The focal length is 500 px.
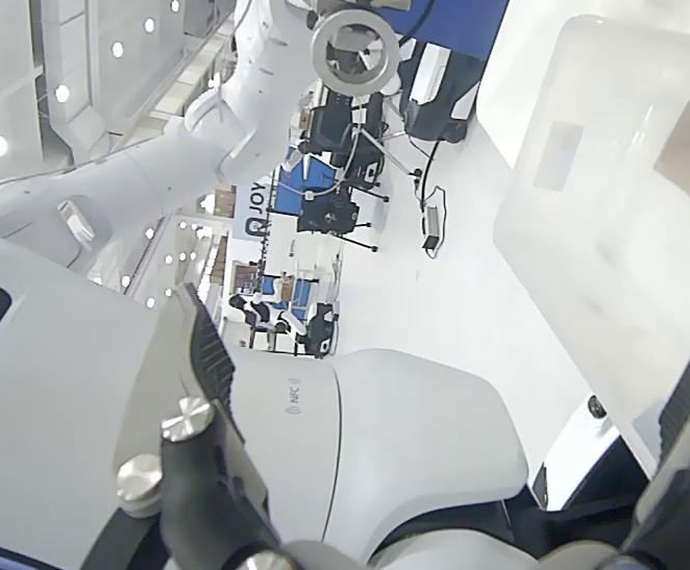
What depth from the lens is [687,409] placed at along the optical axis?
78 mm

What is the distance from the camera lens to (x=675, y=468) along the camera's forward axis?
6.5 cm

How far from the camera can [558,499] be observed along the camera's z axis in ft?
3.156

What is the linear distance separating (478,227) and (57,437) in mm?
2249

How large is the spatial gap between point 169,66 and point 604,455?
675.7 centimetres

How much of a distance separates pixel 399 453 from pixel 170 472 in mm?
387

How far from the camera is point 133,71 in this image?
6.060m

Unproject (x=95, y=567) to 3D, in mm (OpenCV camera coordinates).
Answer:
(-35, 40, 78)

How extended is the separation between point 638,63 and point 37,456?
518 mm

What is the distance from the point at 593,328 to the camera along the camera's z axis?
32.7cm

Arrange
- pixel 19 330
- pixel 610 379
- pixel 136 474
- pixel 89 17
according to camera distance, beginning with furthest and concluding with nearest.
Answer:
pixel 89 17 → pixel 19 330 → pixel 610 379 → pixel 136 474

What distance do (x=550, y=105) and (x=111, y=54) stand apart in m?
6.472

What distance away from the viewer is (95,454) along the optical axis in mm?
363

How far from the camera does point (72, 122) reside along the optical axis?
17.603 ft

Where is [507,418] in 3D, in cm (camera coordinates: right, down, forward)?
(17.5, 13.8, 50.8)

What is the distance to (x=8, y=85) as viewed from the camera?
4.549 metres

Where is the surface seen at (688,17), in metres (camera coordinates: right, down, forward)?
(0.269, -0.211, 0.333)

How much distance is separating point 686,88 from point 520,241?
0.175m

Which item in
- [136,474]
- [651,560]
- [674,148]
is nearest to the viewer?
[651,560]

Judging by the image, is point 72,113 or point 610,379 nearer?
point 610,379

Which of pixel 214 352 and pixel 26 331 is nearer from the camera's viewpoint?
pixel 214 352

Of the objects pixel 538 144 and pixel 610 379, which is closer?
pixel 610 379

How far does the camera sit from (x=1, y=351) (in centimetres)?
36.9
